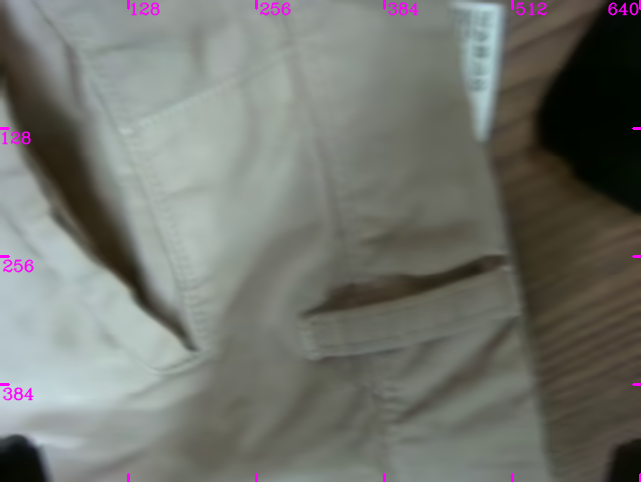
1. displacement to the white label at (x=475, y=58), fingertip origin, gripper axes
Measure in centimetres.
Right by 4.5 centimeters, then up by 4.8 centimeters, then forward by 11.8 centimeters
